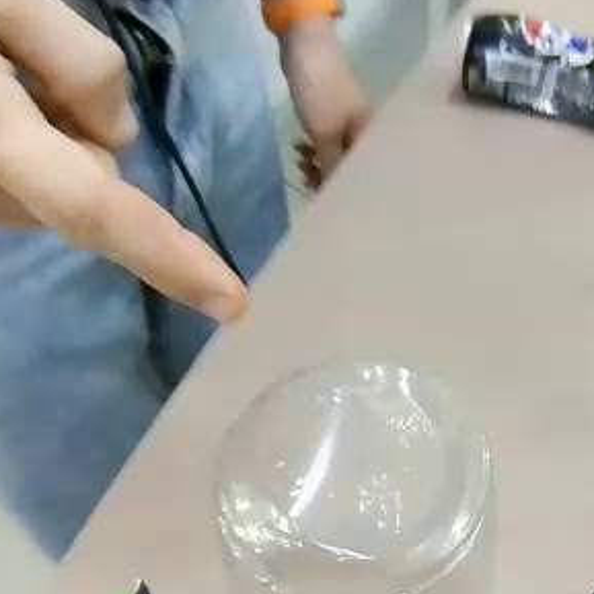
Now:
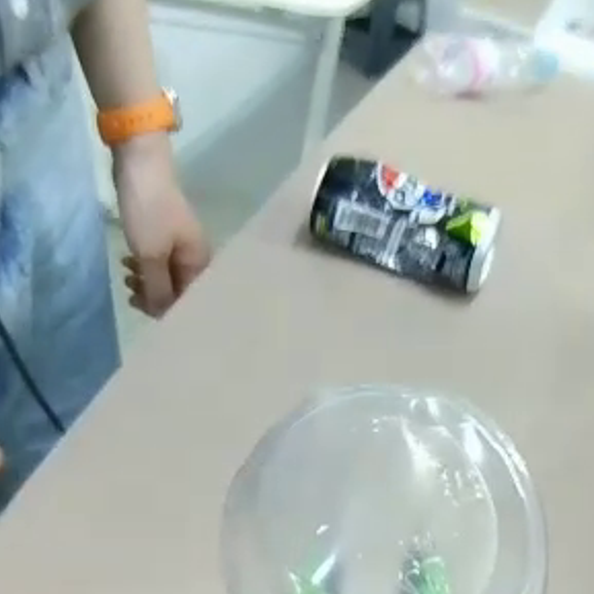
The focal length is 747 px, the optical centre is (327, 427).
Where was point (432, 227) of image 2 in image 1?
[585, 68]
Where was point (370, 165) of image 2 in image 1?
[514, 18]
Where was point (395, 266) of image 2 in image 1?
[553, 110]
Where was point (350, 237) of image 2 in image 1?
[504, 87]
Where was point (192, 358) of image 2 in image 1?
[368, 207]
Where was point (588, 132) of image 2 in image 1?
out of view
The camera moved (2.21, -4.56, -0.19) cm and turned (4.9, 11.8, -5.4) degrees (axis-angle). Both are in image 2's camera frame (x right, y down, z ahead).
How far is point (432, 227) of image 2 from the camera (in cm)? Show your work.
In image 1: (585, 68)
Lens distortion: too large to triangulate
Depth ≈ 42.4 cm
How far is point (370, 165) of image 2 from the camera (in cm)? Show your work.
In image 1: (514, 18)
Lens distortion: too large to triangulate
Depth ≈ 42.8 cm
